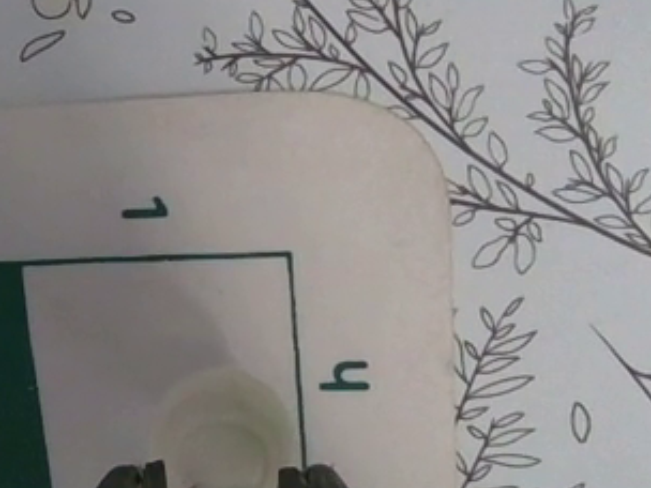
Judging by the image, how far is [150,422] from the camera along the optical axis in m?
0.13

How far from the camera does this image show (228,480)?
0.12m

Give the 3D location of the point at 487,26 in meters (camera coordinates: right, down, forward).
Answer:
(0.020, -0.027, 0.118)

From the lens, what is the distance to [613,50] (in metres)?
0.12

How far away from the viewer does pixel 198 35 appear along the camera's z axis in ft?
0.39

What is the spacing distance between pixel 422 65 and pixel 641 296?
41 mm

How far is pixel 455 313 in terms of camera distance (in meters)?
0.13

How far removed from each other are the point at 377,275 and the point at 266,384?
2.2 cm

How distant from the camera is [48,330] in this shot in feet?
0.42

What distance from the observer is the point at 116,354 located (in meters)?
0.13

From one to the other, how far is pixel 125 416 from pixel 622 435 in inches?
2.67

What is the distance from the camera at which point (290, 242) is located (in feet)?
0.41

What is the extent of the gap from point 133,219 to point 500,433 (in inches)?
2.28

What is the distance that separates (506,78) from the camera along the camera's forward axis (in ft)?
0.39

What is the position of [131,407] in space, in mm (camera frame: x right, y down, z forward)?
(-28, 23, 131)

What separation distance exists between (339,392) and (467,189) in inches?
1.29

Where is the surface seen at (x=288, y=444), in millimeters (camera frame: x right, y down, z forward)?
(-6, 28, 132)
